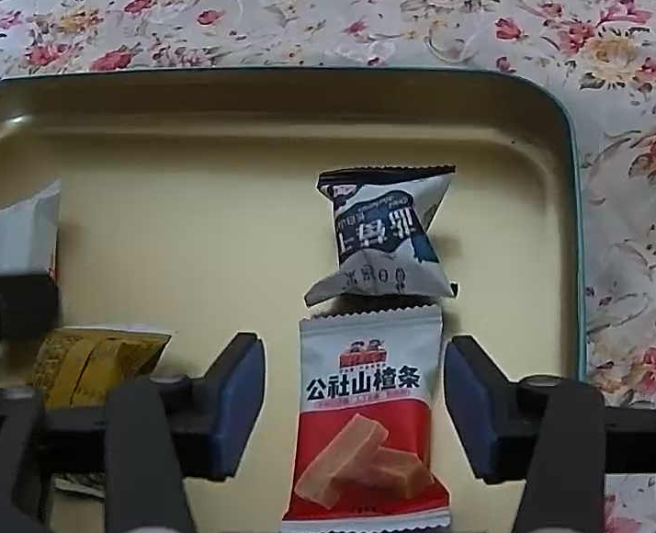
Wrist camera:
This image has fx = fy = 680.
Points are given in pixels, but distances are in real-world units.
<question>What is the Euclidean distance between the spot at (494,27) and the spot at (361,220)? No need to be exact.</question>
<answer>12 cm</answer>
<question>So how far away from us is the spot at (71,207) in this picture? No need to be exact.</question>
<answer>29 cm</answer>
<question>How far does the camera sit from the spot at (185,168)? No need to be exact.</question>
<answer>29 cm</answer>
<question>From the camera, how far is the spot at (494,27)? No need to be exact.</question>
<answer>28 cm</answer>
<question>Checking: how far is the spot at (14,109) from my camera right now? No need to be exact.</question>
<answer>32 cm</answer>
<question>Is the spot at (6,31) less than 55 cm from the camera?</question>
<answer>Yes</answer>
